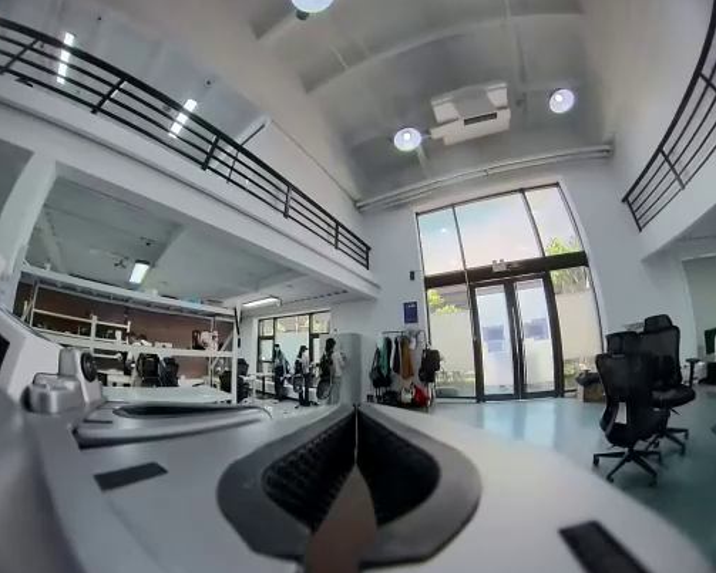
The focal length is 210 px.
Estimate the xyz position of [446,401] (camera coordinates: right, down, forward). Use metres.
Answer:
(1.898, 2.453, 4.038)

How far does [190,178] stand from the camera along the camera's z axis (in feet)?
5.527

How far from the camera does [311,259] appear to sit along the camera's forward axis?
10.598ft

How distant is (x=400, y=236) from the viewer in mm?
5194

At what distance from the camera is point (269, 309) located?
22.573ft

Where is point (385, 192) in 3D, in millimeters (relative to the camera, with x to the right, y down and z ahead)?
(719, -2500, 5433)

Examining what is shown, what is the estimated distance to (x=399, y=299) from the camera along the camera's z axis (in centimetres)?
479.6

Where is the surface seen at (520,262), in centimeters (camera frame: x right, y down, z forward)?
(345.1, -54.5, 393.3)

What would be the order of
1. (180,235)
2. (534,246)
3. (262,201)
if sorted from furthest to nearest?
(534,246) → (262,201) → (180,235)

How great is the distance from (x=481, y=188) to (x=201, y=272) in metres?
6.335

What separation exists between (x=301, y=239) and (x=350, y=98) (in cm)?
352.1

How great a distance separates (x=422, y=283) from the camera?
464.8 centimetres

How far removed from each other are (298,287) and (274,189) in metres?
2.379

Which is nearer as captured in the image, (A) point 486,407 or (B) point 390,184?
(A) point 486,407

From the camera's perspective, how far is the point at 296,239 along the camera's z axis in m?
2.970

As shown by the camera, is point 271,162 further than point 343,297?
No

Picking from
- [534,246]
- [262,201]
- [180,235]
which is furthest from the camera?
[534,246]

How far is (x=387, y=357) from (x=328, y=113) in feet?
18.104

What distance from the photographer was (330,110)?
4.013 meters

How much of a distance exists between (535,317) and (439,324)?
2.046m

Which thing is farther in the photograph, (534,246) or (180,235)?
(534,246)

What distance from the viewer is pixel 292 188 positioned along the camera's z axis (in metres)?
3.282

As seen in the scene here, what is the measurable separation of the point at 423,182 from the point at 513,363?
14.425 feet
